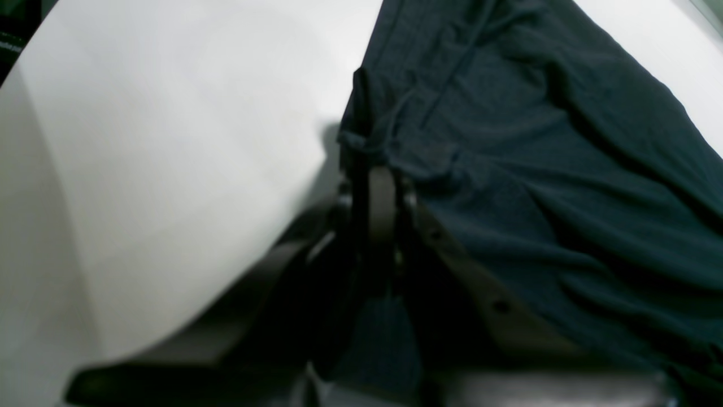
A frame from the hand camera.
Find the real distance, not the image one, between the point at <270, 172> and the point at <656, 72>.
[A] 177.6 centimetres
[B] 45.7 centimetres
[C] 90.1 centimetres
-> B
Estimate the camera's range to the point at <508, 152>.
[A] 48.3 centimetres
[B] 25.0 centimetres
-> B
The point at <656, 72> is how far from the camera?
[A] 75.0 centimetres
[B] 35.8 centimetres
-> B
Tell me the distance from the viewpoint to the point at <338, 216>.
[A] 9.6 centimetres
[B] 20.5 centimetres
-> A
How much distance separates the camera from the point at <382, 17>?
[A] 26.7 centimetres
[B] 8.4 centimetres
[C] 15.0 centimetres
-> A
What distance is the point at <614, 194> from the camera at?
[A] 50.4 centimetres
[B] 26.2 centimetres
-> B
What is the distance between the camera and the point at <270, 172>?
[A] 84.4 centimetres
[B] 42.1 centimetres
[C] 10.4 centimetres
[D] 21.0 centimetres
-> D
